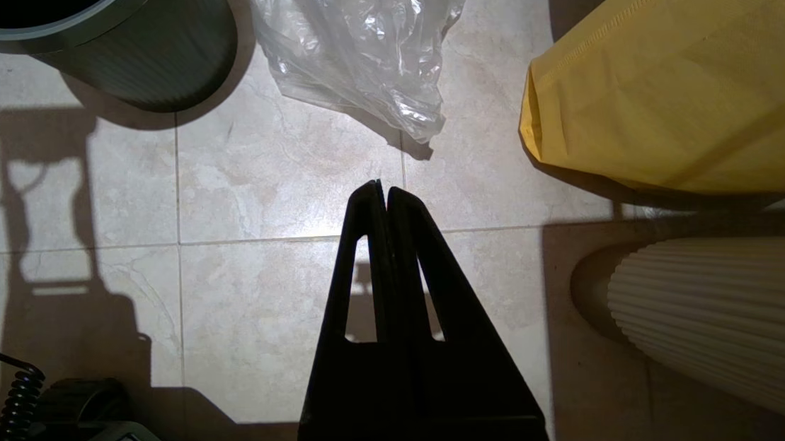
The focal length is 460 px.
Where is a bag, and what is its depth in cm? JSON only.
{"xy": [353, 20], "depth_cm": 51.8}
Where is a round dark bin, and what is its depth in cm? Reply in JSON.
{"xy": [127, 23], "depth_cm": 37.7}
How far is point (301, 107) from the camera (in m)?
0.615
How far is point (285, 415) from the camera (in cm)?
59.2
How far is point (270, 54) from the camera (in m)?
0.576
